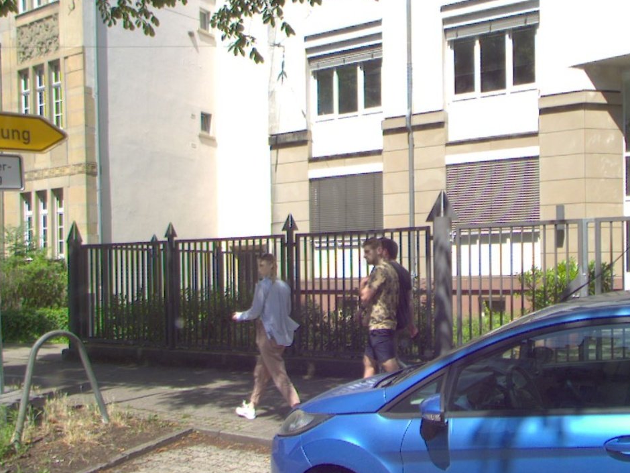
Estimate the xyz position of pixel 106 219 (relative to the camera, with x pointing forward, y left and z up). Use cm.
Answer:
(2237, 671, 49)

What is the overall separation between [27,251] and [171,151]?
19.2 feet

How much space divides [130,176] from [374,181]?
34.8 feet

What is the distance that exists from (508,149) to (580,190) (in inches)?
70.7

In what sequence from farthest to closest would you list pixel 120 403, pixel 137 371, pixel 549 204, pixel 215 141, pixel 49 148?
pixel 215 141
pixel 549 204
pixel 137 371
pixel 120 403
pixel 49 148

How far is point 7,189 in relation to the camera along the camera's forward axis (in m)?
6.63

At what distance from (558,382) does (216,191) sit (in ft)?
76.2

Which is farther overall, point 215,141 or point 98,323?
point 215,141

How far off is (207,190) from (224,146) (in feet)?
6.15

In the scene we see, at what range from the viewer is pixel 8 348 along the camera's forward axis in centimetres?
1524

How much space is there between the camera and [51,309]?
18.7 m

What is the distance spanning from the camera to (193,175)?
2564 centimetres

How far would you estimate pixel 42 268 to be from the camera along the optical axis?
21.5 metres

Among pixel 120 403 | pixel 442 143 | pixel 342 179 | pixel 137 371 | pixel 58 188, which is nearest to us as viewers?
pixel 120 403

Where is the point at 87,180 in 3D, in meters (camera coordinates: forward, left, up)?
(21.91, 7.15, 1.67)

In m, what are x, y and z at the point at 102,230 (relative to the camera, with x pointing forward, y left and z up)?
(22.03, 6.77, 0.14)

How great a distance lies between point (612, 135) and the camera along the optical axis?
13.1 m

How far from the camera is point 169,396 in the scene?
321 inches

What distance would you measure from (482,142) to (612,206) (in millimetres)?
3041

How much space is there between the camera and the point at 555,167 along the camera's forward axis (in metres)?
13.3

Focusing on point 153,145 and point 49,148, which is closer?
point 49,148

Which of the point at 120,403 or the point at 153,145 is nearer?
the point at 120,403

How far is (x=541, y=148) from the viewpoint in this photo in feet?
44.3
